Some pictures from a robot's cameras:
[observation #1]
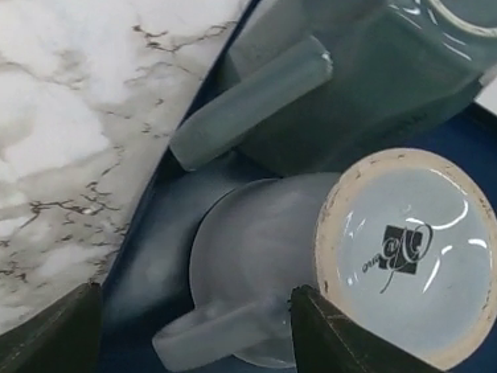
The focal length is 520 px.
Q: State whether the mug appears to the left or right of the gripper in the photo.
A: Right.
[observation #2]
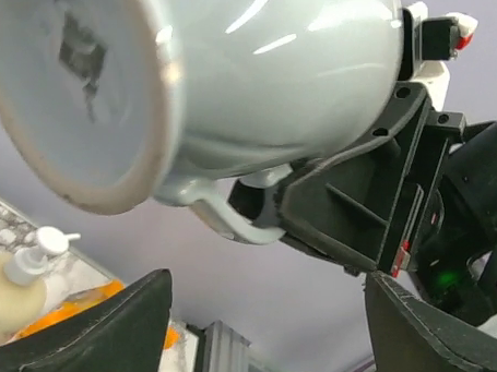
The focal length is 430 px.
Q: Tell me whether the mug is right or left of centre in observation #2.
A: Left.
